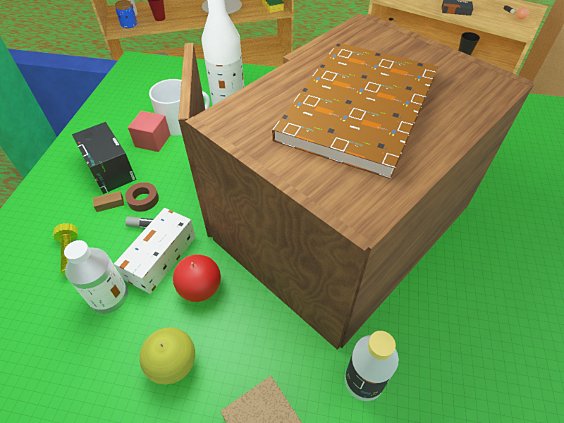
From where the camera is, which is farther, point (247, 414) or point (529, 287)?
point (529, 287)

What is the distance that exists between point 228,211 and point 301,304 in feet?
0.58

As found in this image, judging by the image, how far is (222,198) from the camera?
0.60 meters

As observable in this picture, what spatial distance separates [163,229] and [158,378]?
0.795 feet

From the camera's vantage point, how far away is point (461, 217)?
0.77 meters

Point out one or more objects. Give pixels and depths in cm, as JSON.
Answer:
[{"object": "battery", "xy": [138, 222], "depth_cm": 74.9}, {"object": "block", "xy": [108, 201], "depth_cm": 77.9}, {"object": "bottle", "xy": [371, 366], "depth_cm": 49.2}, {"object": "cube", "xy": [149, 131], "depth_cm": 84.4}]

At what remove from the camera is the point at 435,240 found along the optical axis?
72.1cm

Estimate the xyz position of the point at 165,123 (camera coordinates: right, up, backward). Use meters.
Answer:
(-0.249, 0.187, -0.885)

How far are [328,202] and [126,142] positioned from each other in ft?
2.04

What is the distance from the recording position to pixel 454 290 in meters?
0.68

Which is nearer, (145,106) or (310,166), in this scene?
(310,166)

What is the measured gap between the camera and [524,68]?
2.03 m

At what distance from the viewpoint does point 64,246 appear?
70.6cm

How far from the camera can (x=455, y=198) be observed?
62.8 cm

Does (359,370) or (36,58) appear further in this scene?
(36,58)

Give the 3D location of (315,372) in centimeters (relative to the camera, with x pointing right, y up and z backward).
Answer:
(4.8, -23.3, -59.8)

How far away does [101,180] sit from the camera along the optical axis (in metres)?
0.79

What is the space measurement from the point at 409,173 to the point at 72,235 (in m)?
0.58
